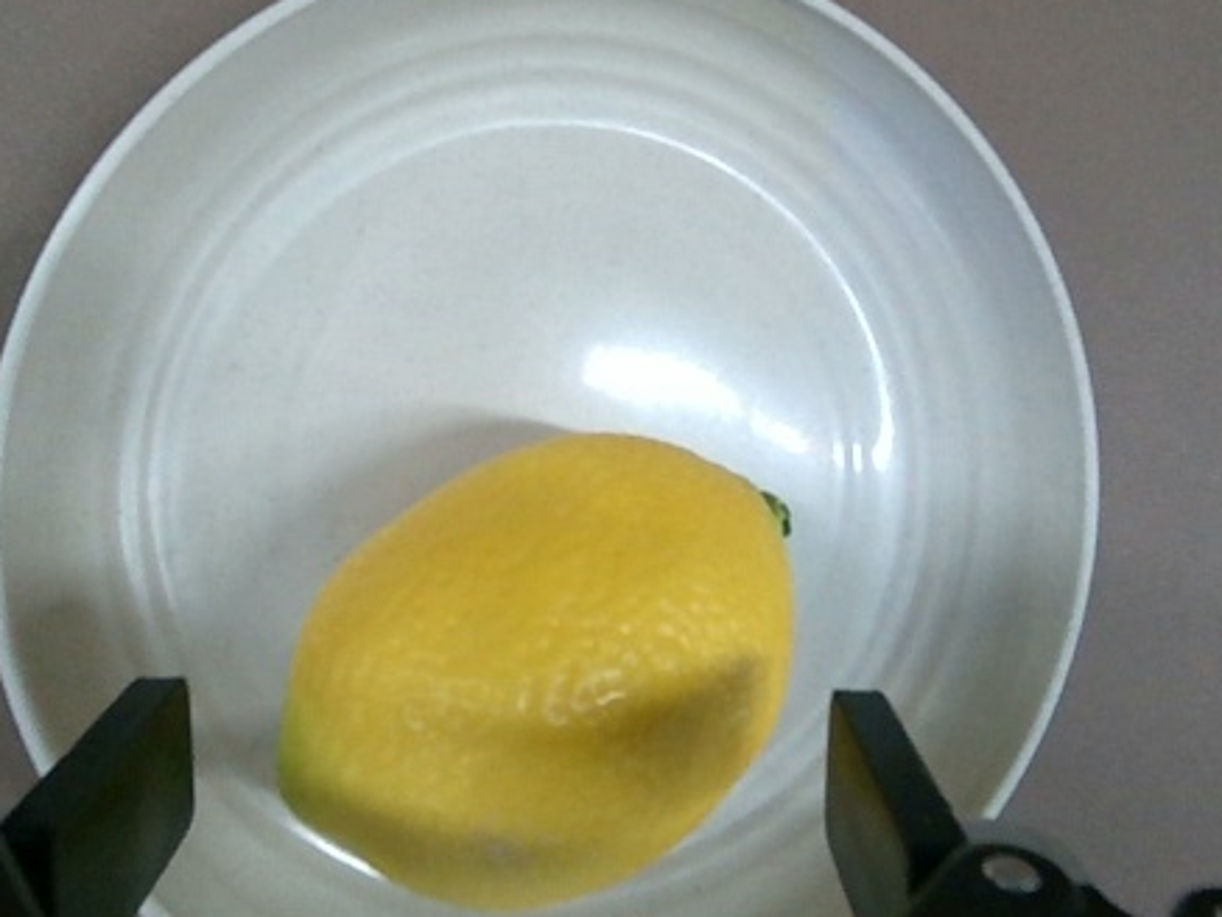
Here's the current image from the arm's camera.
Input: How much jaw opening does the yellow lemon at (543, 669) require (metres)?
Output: 0.065 m
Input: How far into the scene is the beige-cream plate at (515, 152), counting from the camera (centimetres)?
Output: 20.3 cm
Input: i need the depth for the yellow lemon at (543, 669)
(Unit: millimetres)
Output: 145 mm
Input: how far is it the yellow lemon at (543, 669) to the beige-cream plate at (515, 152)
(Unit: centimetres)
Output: 9.8 cm
